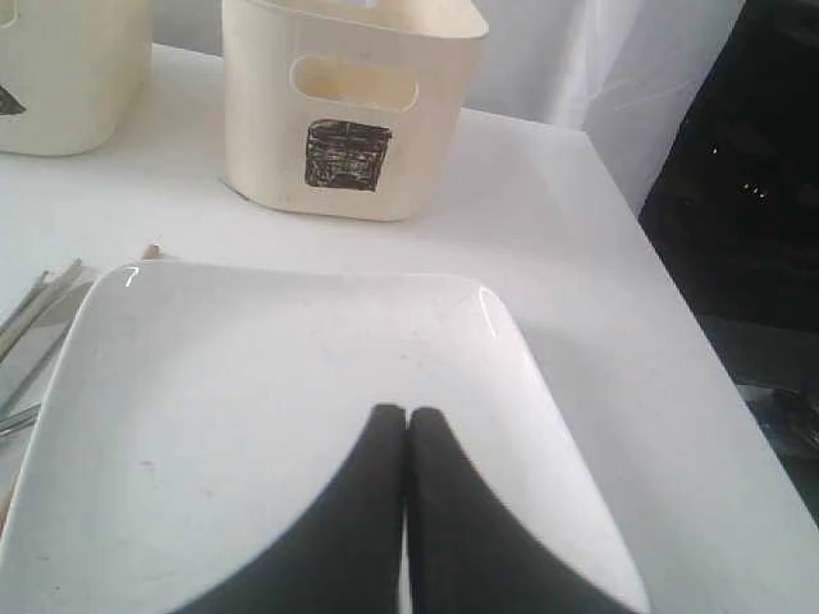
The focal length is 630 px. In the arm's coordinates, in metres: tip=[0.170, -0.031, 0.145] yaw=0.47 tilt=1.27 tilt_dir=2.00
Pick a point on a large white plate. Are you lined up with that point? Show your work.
Large white plate: at (256, 384)
Spot straight below the gripper: below the image
Gap right in the image ≈ -0.053 m
Gap up in the image ≈ 0.158 m
Image right, in the arm's axes = (cos(yaw), sin(yaw)) = (cos(0.47), sin(0.47)) = (0.892, 0.453)
Image up, in the arm's axes = (-sin(yaw), cos(yaw)) = (-0.453, 0.892)
Move = gap right × image right + gap up × image up = -0.053 × (0.892, 0.453) + 0.158 × (-0.453, 0.892) = (-0.119, 0.117) m
Target = tip + move = (0.170, -0.031) + (-0.119, 0.117) = (0.051, 0.086) m
Distance to move = √((-0.119)² + 0.117²) = 0.167 m
Lined up (within 0.02 m)? 0.167 ≥ 0.02, so no
